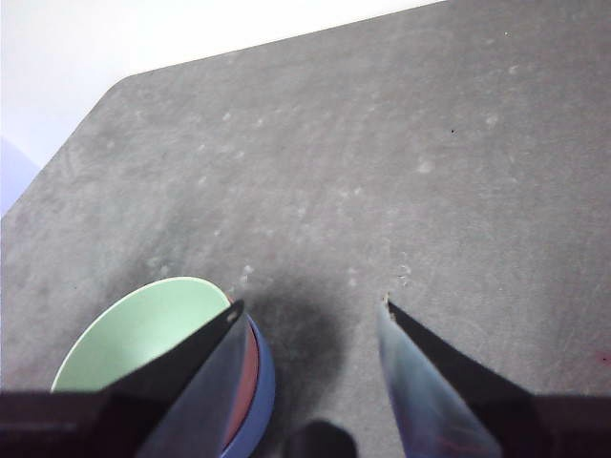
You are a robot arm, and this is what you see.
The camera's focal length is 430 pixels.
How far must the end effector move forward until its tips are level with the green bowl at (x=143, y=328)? 208 mm
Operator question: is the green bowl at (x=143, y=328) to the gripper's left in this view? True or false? true
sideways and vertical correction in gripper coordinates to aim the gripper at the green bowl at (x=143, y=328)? left 145 mm, then down 141 mm
